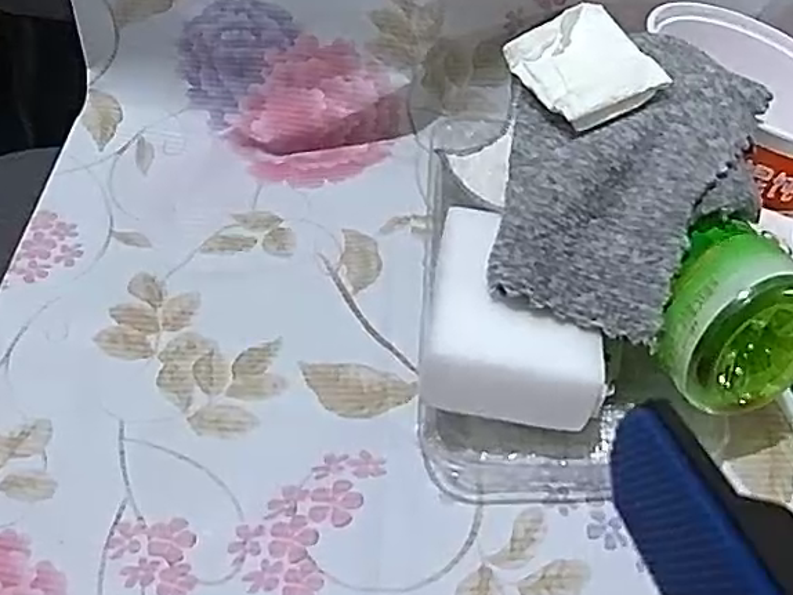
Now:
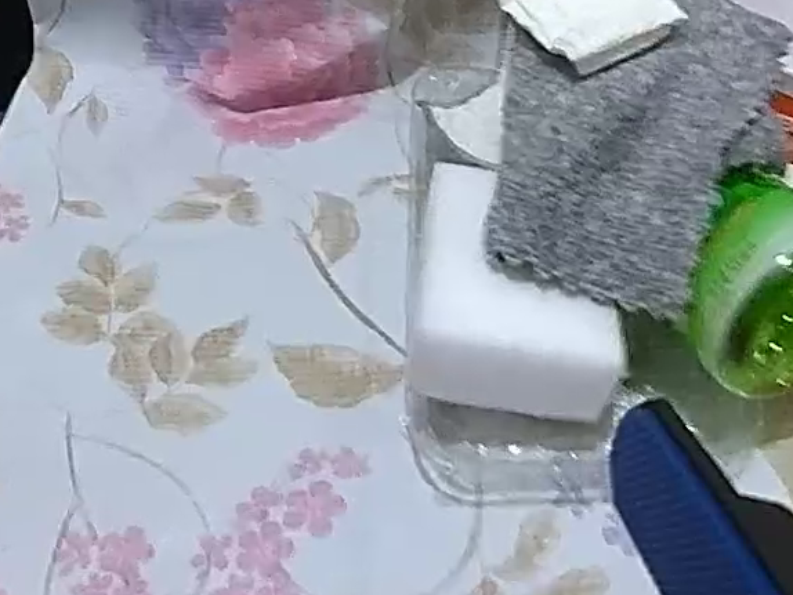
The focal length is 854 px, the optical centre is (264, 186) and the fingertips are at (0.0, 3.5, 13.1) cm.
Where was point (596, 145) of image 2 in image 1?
[586, 194]
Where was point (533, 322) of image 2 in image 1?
[529, 345]
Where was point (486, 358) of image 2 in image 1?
[487, 376]
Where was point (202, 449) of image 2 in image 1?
[239, 451]
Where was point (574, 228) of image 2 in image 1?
[565, 265]
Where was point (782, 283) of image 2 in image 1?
[742, 315]
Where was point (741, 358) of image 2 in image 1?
[706, 380]
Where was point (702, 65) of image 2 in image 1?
[682, 124]
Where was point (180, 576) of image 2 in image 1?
[218, 560]
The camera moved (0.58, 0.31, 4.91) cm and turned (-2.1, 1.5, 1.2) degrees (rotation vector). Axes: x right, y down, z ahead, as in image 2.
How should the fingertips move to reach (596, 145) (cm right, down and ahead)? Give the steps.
In image 1: (586, 194)
Lens distortion: large, but it has little effect on this depth
Without the rotation = (586, 194) rotated by (2.1, -1.5, -1.2) degrees = (561, 156)
Disparity in x = 561 − 596 = -35 px
Pixels from centre = 561 − 264 = 297 px
Depth = (focal length × move right − pixels from centre × move ahead) ÷ disparity = (854 × 0.58 − 297 × 4.91) ÷ (-35) = (495.32 − 1458.27) ÷ (-35) = -962.95 ÷ (-35) = 27.5 cm
Right of the camera ≈ 11.3 cm
Down from the camera ≈ -1.4 cm
From the fingertips = (right, down, depth) − fingertips = (11.3, -1.4, 27.5) − (0.0, 3.5, 13.1) = (11.3, -4.9, 14.4) cm
Between the fingers? no
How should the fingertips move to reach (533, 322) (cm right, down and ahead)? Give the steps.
In image 1: (529, 345)
Lens distortion: too large to triangulate
Estimated depth ≈ 26.5 cm
Right of the camera ≈ 8.8 cm
Down from the camera ≈ 4.4 cm
From the fingertips = (right, down, depth) − fingertips = (8.8, 4.4, 26.5) − (0.0, 3.5, 13.1) = (8.8, 0.9, 13.4) cm
Between the fingers? no
